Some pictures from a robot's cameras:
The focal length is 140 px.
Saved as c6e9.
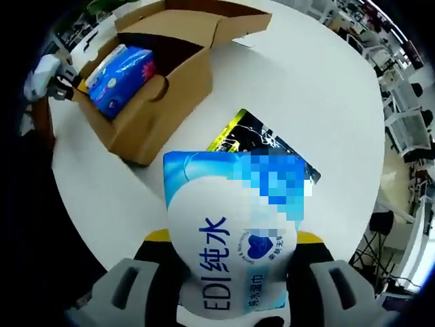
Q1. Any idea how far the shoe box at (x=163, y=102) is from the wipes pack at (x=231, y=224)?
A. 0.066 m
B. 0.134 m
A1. B

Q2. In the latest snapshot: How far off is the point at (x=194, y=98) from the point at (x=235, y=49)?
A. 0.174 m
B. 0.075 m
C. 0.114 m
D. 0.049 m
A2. A

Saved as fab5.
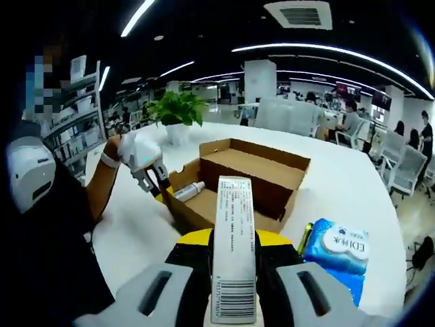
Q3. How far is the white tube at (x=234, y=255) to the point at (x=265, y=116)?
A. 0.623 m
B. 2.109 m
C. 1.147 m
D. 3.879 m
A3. C

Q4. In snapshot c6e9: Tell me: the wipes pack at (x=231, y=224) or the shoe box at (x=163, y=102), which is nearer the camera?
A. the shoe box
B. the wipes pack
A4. B

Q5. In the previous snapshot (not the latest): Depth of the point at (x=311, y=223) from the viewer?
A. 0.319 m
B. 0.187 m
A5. B

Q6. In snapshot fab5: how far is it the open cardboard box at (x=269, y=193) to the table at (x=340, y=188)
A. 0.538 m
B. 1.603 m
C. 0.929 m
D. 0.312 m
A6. D

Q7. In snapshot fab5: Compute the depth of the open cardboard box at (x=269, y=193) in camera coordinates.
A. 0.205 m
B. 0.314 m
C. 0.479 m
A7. B

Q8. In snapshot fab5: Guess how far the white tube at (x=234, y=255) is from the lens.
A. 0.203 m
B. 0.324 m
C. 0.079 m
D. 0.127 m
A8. C

